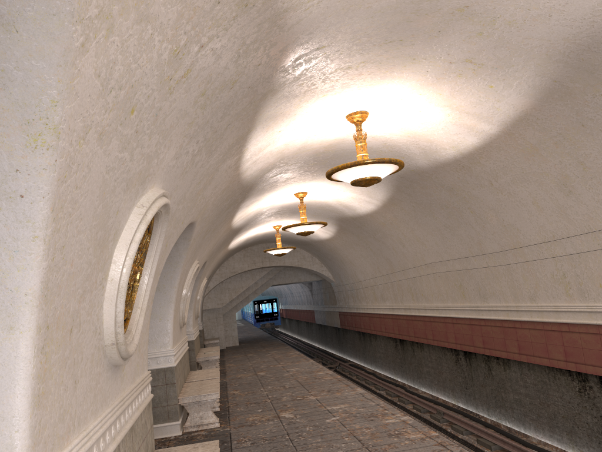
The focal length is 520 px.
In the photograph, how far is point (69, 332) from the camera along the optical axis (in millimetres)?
2365

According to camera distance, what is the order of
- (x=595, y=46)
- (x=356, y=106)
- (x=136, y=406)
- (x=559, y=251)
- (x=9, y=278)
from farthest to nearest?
(x=559, y=251) > (x=356, y=106) > (x=595, y=46) > (x=136, y=406) > (x=9, y=278)

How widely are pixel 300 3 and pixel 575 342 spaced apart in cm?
629

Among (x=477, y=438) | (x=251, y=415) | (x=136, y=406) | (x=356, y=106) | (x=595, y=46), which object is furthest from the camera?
(x=477, y=438)

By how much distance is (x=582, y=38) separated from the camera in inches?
179

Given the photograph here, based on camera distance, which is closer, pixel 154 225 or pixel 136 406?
pixel 154 225

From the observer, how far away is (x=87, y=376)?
276 centimetres

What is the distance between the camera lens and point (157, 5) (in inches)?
80.1

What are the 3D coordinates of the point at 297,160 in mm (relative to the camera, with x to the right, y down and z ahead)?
(-53, -1057, 8481)

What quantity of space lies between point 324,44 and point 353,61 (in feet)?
2.42

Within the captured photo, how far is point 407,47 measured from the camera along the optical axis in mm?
5013

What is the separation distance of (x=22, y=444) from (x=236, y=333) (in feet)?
69.1

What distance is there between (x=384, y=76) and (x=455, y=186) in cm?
344

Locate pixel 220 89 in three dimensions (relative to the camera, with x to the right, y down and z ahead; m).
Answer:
(-0.56, -0.94, 3.61)

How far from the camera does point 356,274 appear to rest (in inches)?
691

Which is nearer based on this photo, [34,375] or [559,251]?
[34,375]

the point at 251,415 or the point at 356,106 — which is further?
the point at 251,415

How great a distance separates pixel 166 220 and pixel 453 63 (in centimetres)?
337

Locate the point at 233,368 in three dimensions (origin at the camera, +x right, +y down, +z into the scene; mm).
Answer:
(-1899, 3987, 14580)

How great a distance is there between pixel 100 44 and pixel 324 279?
22.6 m

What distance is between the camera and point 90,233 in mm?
2446

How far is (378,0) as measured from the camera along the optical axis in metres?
4.00

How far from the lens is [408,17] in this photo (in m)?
4.42
